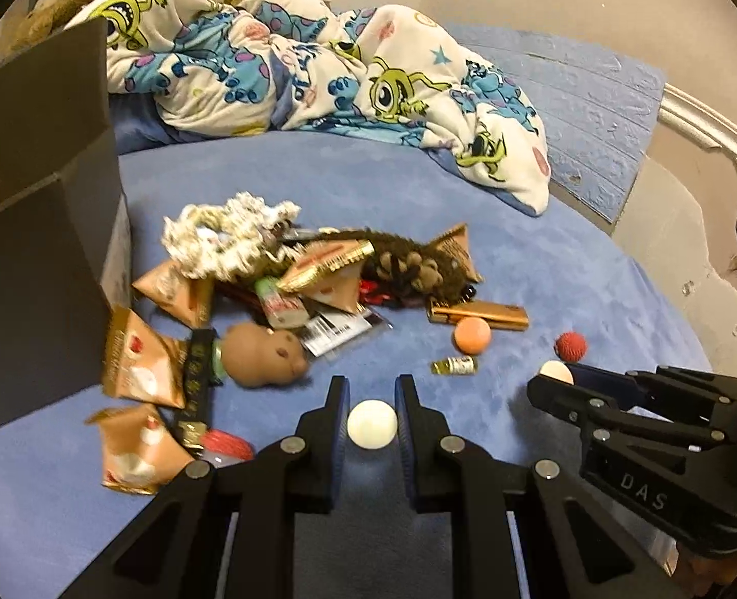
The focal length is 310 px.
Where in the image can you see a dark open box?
(39, 268)

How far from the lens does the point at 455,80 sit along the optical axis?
0.58 m

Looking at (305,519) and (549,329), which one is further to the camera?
(549,329)

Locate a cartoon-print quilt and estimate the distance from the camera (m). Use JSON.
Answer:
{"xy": [304, 79], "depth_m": 0.541}

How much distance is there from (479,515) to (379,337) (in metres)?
0.15

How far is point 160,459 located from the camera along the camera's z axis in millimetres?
101

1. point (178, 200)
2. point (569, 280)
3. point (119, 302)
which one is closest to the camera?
point (119, 302)

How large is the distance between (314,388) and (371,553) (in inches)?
3.67

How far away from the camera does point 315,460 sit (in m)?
0.08

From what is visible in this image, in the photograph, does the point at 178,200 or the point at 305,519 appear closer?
the point at 305,519

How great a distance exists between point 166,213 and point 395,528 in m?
0.36

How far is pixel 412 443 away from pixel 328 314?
13.4cm

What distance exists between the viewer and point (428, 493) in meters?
0.07

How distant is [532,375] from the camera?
191 mm

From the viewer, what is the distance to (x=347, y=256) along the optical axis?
176 millimetres

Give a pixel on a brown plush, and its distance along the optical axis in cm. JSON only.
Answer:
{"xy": [411, 266], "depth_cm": 19.7}

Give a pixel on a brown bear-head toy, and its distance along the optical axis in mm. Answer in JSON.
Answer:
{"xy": [263, 355], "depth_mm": 146}

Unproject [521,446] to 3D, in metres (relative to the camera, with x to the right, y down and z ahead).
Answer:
(0.088, 0.085, 0.152)

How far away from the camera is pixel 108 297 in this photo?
0.13m

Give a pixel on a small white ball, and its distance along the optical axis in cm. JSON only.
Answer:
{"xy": [372, 425], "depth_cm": 11.1}

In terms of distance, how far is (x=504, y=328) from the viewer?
0.718ft

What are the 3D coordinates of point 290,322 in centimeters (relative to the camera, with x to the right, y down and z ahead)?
(-4.3, 1.3, 16.9)
